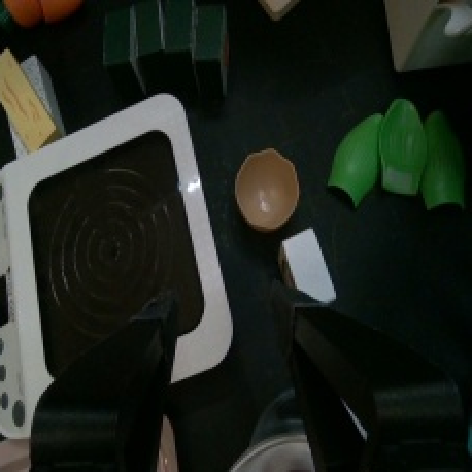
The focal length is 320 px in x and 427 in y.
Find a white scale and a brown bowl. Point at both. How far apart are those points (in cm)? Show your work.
White scale: at (97, 240), depth ≈ 23.1 cm
Brown bowl: at (268, 190), depth ≈ 23.4 cm
Gap across the image ≈ 12.5 cm
Depth gap = 23.4 - 23.1 = 0.3 cm
Distance = sqrt(gap across the image^2 + depth gap^2) = sqrt(12.5^2 + 0.3^2) = 12.5 cm
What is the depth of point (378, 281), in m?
0.23
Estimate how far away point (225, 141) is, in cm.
26.5
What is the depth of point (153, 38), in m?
0.25
